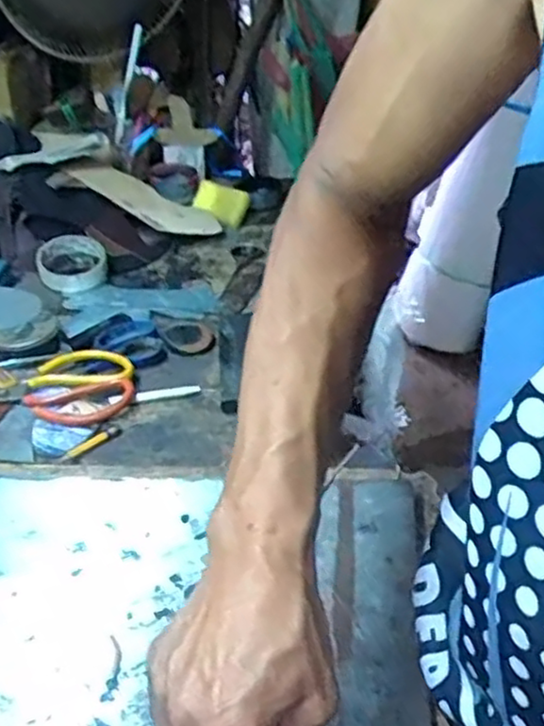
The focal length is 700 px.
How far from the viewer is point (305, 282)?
1.254 feet

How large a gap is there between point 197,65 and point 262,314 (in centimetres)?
123.5

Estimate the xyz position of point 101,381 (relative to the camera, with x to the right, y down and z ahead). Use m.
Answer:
(-0.164, 0.018, 0.668)

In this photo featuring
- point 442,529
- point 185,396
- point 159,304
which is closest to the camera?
point 442,529

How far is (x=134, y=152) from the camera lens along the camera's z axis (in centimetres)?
111.5

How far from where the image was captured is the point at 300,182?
1.345ft

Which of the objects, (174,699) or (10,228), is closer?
(174,699)

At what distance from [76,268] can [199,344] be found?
0.254 meters

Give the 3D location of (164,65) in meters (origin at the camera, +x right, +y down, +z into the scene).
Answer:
(-0.198, -0.546, 1.313)

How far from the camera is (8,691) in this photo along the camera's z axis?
401mm

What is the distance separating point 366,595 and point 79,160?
0.819 meters

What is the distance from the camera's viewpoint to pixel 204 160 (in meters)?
1.124

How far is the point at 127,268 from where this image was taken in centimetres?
91.4

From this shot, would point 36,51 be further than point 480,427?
Yes

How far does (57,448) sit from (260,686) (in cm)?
37.0

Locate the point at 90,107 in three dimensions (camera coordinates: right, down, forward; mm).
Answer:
(-314, -439, 1220)

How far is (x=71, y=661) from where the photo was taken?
41.6 centimetres

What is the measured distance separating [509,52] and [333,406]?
17.6 centimetres

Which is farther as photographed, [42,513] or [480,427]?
[42,513]

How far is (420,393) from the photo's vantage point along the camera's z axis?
198.6cm

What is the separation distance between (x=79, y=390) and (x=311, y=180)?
1.160 ft

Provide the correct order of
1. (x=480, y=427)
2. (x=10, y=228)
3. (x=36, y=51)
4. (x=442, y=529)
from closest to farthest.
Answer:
(x=480, y=427) < (x=442, y=529) < (x=10, y=228) < (x=36, y=51)

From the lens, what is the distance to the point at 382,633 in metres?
0.417
